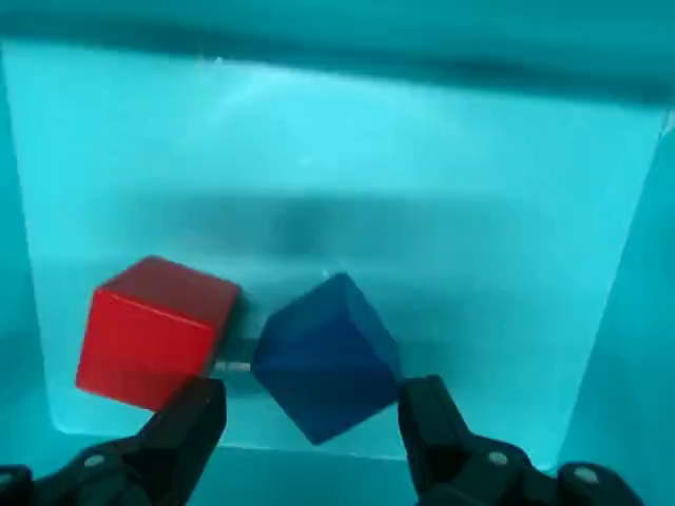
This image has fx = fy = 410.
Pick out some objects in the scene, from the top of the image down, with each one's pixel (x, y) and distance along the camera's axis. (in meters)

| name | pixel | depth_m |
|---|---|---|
| teal plastic bin | [497, 180] | 0.195 |
| red cube | [158, 325] | 0.161 |
| blue cube | [327, 357] | 0.166 |

